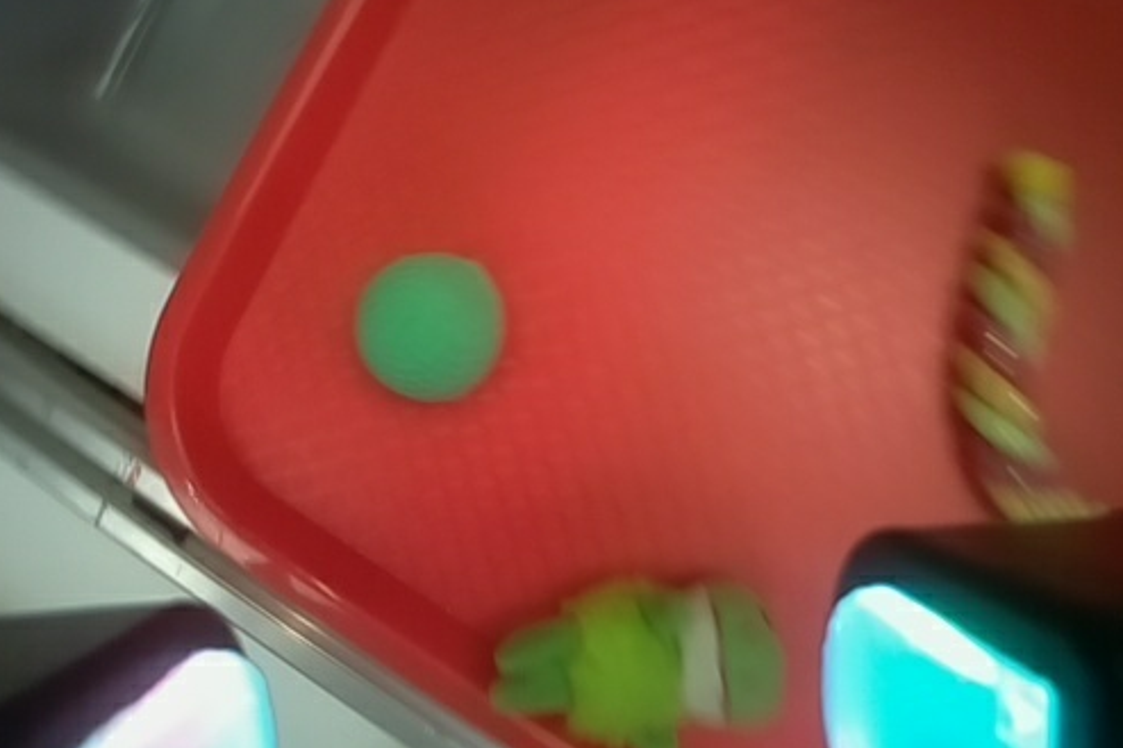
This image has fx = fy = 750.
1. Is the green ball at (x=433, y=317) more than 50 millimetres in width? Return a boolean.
false
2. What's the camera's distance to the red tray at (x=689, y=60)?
around 221 millimetres
